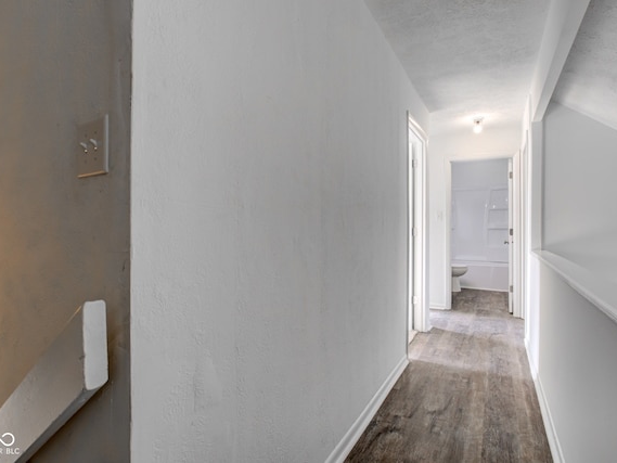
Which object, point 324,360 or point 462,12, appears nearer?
point 324,360

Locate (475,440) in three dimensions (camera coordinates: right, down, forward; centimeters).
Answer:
(86, 107, 199)

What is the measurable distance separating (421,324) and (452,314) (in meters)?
0.93

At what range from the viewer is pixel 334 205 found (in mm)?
1703

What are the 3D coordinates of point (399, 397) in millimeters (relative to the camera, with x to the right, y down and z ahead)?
(586, 1066, 2508)

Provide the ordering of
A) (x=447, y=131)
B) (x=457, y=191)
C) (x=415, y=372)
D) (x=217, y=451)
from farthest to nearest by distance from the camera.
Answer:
(x=457, y=191), (x=447, y=131), (x=415, y=372), (x=217, y=451)

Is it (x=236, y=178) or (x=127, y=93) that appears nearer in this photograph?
(x=127, y=93)

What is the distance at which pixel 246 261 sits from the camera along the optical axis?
3.66 ft

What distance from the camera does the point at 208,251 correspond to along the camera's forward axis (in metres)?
0.97

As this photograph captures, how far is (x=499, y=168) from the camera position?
6.78 metres

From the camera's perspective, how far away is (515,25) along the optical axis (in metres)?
2.24

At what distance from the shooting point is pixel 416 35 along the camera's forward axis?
2412mm

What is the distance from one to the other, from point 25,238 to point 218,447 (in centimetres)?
72

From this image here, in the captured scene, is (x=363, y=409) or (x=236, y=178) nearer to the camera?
(x=236, y=178)

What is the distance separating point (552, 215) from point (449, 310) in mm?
2459

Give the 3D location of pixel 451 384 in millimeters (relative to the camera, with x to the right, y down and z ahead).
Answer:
(994, 1061, 2700)

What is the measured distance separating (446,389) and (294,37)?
7.71 ft

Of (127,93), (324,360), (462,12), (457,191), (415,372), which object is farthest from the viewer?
(457,191)

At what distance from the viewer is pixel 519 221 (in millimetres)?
4500

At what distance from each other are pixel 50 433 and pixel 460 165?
24.0 ft

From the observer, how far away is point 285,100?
4.33ft

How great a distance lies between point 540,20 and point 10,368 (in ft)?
9.25

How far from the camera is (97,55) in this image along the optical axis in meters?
0.84
